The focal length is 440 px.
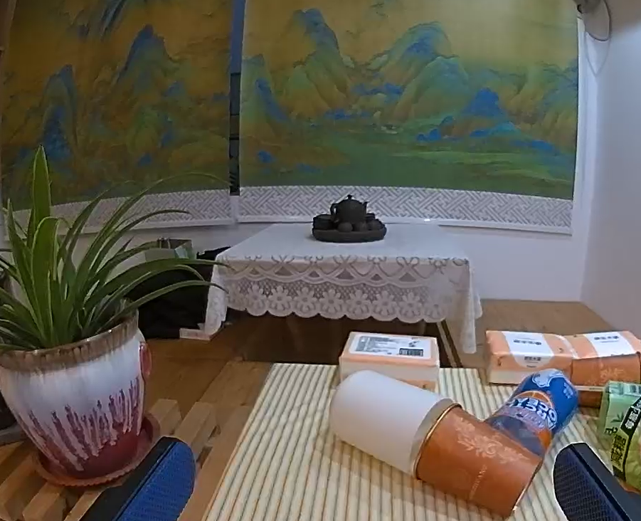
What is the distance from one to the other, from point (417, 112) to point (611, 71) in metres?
0.885

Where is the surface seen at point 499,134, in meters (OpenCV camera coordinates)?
(0.748, -0.562, 1.718)

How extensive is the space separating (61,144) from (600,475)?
2.448 meters

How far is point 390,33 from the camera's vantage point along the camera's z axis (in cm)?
168.3

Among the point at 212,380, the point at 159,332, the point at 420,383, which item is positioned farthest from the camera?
the point at 159,332

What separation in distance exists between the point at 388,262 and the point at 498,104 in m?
1.032

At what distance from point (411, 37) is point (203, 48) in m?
0.908

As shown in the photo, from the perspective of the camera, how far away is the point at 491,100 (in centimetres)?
169.0

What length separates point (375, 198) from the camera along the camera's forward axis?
1856 millimetres

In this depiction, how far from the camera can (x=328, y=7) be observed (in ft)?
5.523

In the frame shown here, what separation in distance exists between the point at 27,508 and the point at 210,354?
1068 millimetres

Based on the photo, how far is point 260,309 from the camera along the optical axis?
125.3 cm

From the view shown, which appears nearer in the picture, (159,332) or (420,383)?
(420,383)

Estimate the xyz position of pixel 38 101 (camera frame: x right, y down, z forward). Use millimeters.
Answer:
(-1560, -905, 1917)

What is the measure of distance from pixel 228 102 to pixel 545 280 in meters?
1.638

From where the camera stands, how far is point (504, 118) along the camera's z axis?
169.9 centimetres

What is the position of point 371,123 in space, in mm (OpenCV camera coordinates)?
(204, -583, 1783)

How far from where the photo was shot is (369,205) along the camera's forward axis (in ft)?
6.121

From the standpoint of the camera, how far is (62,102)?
1.901 m

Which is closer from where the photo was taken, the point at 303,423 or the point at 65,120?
the point at 303,423

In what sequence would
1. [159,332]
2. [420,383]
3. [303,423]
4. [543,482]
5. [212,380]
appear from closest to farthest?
[543,482] < [303,423] < [420,383] < [212,380] < [159,332]

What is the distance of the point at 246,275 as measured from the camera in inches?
48.70

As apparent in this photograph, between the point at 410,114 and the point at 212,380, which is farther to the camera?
the point at 410,114
